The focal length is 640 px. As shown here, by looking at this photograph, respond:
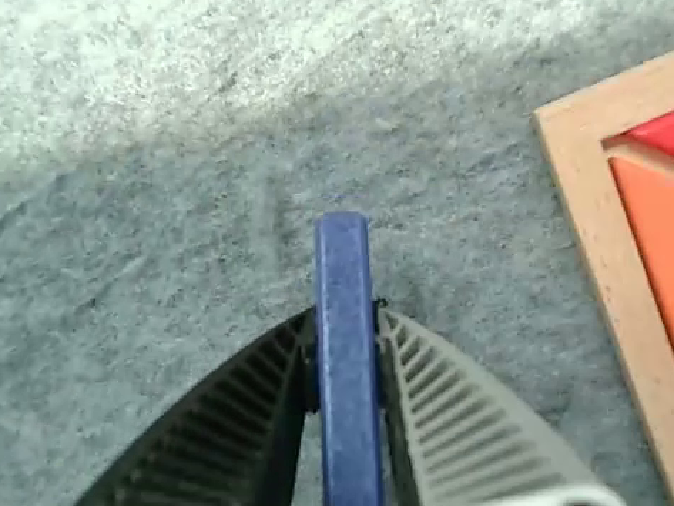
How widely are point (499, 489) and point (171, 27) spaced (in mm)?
106

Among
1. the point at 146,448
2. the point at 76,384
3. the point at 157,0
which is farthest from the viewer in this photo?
the point at 76,384

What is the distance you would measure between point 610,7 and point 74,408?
0.148 m

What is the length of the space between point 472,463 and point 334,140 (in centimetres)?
7.3

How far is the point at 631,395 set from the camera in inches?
5.32

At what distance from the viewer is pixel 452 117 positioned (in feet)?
0.426

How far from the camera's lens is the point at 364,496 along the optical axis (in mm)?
113

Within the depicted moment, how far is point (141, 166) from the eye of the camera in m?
0.141

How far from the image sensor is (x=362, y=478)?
0.113 metres

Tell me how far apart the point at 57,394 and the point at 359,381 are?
0.273ft

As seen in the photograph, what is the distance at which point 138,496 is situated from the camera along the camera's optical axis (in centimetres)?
8.4

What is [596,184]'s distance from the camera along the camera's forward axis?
4.79 inches

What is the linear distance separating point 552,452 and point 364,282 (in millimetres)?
46

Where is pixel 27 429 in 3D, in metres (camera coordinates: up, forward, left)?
(-0.043, 0.163, 0.075)

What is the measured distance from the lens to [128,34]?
0.134 metres

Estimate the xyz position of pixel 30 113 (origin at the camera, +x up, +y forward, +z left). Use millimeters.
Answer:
(30, 141, 66)

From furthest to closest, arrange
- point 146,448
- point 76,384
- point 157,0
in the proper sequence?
point 76,384, point 157,0, point 146,448

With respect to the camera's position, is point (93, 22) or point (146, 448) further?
point (93, 22)

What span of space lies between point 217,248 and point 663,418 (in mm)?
102

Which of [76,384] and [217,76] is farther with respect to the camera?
[76,384]

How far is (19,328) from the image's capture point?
0.512ft

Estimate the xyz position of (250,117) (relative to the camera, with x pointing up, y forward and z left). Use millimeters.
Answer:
(28, 135, 18)

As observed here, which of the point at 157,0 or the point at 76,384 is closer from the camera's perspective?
the point at 157,0
